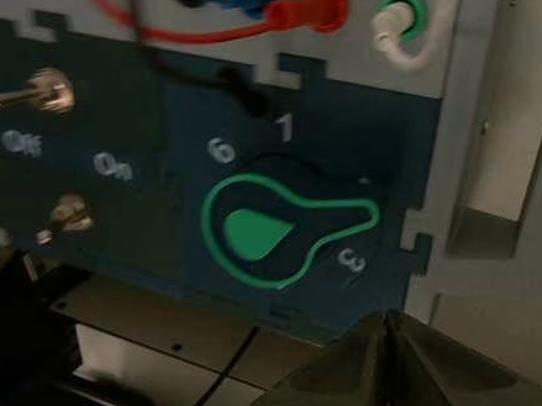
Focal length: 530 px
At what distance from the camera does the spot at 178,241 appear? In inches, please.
Approx. 8.9 in.
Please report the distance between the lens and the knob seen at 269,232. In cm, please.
Approx. 17.5 cm.
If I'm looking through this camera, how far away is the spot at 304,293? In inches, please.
Approx. 8.1 in.
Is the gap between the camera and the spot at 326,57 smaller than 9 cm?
Nope.
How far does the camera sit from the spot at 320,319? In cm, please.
Approx. 20.9 cm.
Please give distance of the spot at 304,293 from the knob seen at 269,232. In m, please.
Approx. 0.043 m.
